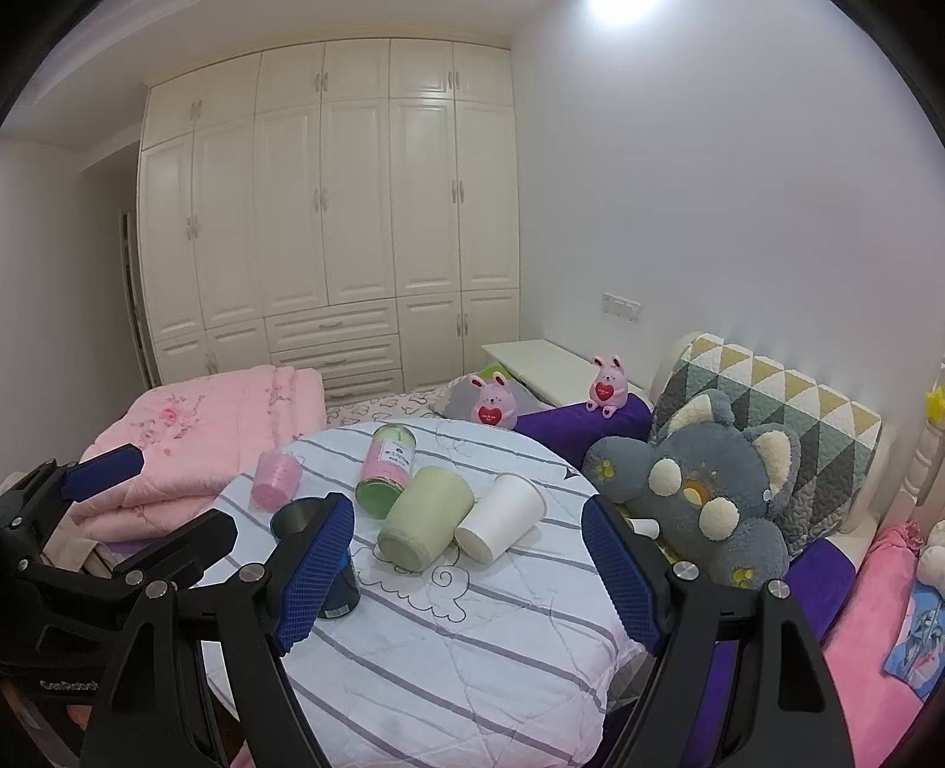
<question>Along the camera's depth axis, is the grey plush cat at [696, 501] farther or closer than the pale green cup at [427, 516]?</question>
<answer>farther</answer>
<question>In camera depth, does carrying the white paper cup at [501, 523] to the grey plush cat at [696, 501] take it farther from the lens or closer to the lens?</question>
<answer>farther</answer>
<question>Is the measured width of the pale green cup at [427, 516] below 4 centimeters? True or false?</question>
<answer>false</answer>
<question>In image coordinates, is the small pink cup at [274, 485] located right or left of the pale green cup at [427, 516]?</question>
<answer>left</answer>
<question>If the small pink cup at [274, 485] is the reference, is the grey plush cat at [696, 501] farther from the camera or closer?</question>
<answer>farther</answer>
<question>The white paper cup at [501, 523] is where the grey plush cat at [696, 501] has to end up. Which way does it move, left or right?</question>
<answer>left</answer>
